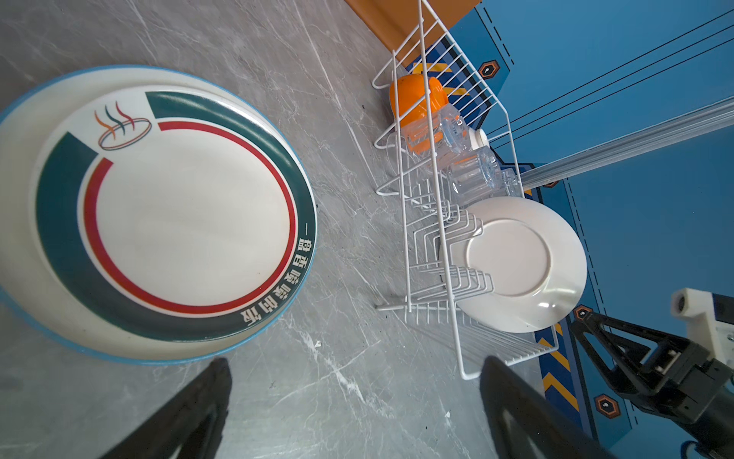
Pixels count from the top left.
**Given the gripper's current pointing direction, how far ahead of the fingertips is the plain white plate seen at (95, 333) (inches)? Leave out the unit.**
1.8

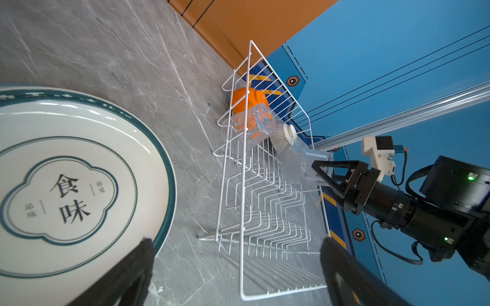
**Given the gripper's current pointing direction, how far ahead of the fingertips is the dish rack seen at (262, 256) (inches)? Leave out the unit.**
7.2

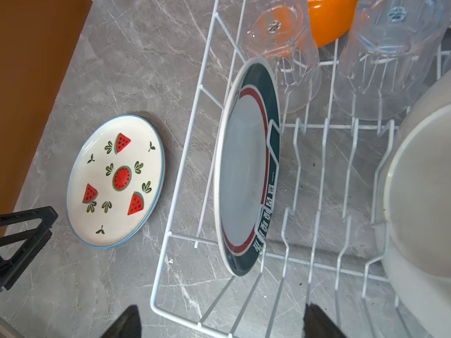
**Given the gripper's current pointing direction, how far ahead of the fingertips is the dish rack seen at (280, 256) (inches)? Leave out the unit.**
5.7

